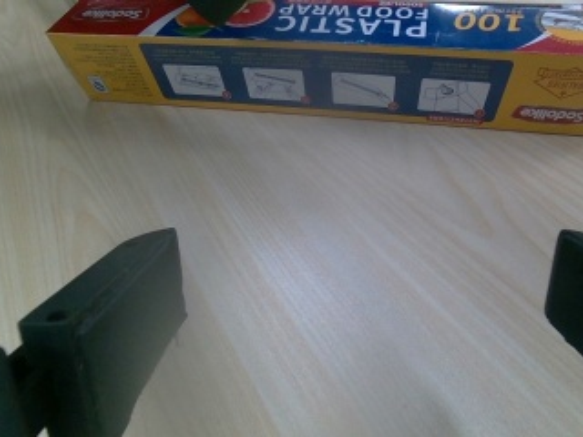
Q1. I need the actual distance from pixel (316,142) to pixel (153,304), not the on-screen one. Report lengths in m. Return JSON.
A1. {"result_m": 0.18}

Q2. Which lies at the greater depth: pixel (153,304) or pixel (465,328)? Return JSON.
A2. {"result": "pixel (465,328)"}

Q3. Please report the distance between the lens and pixel (166,268). Report lengths in m. Return JSON.
A3. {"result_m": 0.09}

